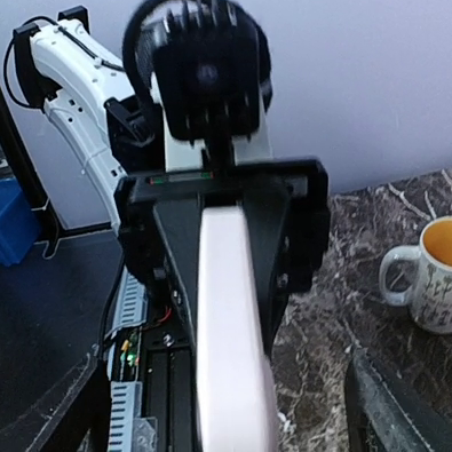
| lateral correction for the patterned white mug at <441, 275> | Right. |
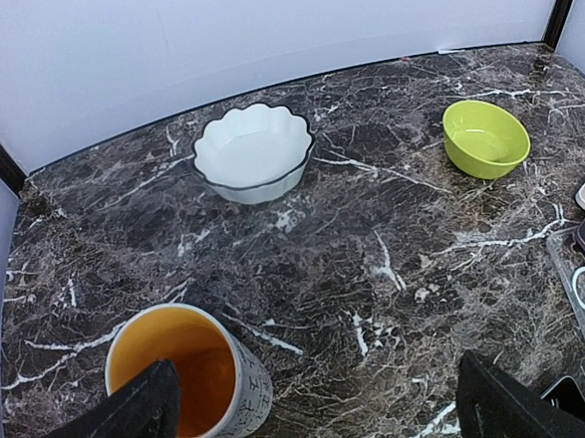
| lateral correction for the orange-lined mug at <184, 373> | Left. |
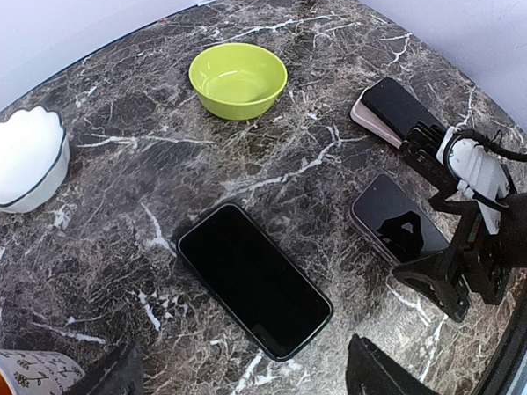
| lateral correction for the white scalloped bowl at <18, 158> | Left. |
